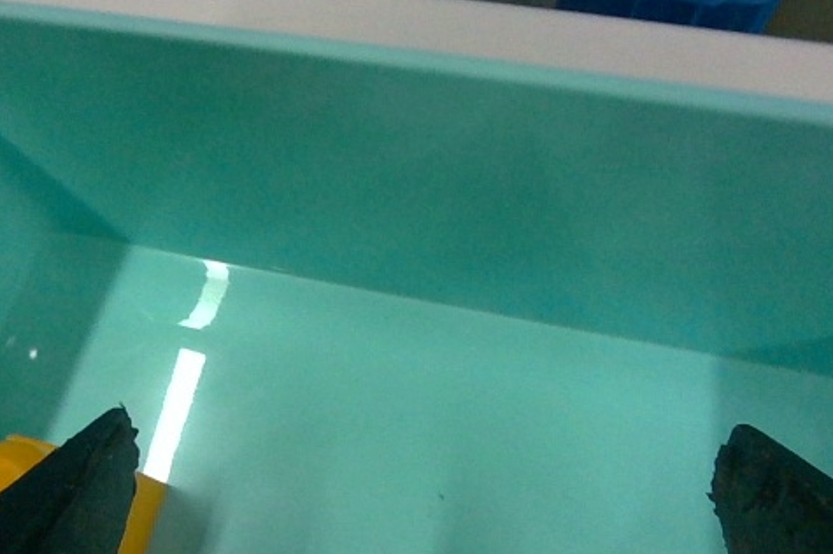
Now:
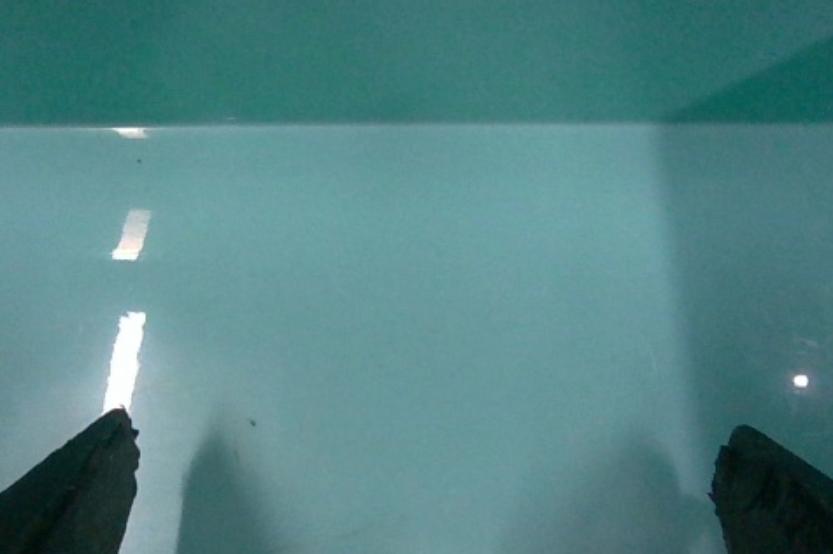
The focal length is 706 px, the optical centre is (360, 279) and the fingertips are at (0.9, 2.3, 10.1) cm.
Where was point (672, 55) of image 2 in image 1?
[743, 313]
